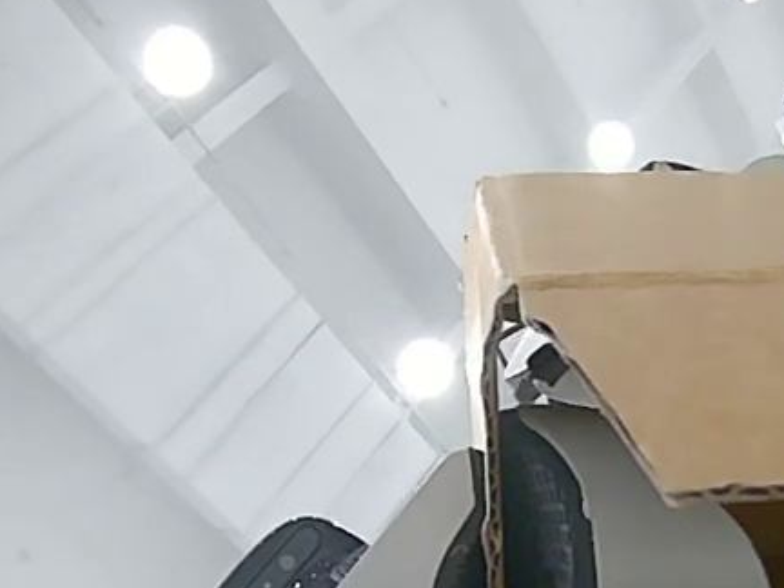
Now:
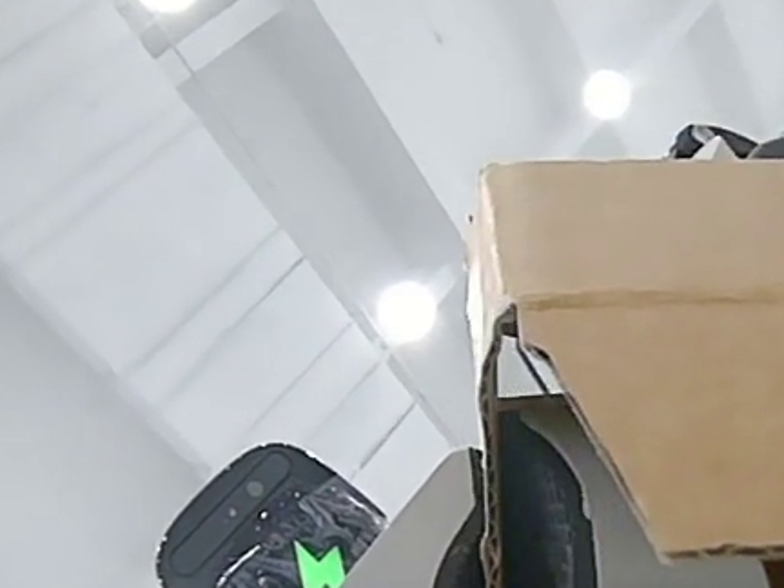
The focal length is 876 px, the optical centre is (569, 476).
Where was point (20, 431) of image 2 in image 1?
[53, 506]
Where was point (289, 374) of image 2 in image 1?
[313, 436]
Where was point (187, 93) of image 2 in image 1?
[204, 171]
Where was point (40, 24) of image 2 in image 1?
[61, 114]
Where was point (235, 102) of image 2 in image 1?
[249, 176]
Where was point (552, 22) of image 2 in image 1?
[552, 80]
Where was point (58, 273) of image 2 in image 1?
[86, 351]
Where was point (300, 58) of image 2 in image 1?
[310, 131]
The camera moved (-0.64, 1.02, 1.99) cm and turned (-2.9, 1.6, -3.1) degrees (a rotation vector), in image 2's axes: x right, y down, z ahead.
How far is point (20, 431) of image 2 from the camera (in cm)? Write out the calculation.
In image 1: (53, 506)
Lens distortion: small
Without the rotation = (53, 506) rotated by (2.9, -1.6, 3.1) degrees = (20, 433)
Disparity in y = 433 - 431 = 2 px, too small to triangulate
Depth ≈ 347.3 cm
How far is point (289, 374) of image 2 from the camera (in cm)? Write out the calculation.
In image 1: (313, 436)
Lens distortion: small
Without the rotation = (313, 436) rotated by (2.9, -1.6, 3.1) degrees = (289, 376)
Disparity in y = 376 - 374 = 2 px, too small to triangulate
Depth ≈ 369.3 cm
